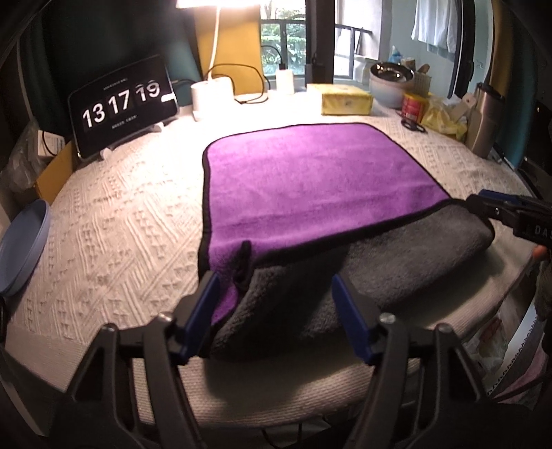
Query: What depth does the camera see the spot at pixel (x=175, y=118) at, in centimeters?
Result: The depth is 40.5 centimeters.
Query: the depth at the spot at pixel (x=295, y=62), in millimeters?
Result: Depth: 1815 millimeters.
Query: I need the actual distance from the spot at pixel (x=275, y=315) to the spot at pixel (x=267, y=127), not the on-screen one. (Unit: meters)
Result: Estimated: 0.311 meters.
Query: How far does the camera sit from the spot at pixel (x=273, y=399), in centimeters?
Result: The depth is 9.6 centimeters.
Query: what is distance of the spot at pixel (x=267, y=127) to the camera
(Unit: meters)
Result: It's roughly 0.335 meters from the lens.
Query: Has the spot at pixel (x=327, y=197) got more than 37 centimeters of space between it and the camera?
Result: nope
